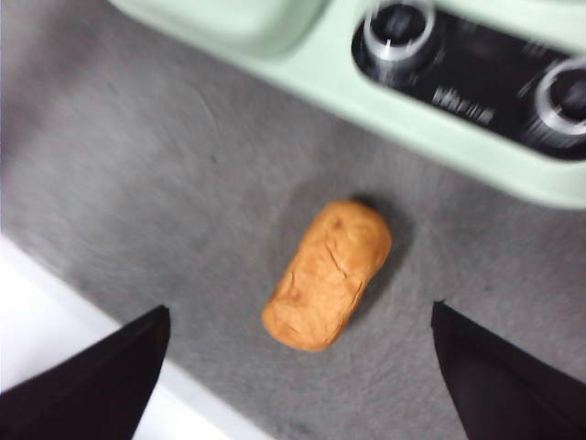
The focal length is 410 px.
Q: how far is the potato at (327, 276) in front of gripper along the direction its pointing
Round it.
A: 9 centimeters.
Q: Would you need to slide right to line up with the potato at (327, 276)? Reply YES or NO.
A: YES.
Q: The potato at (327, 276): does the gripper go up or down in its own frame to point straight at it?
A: Down.
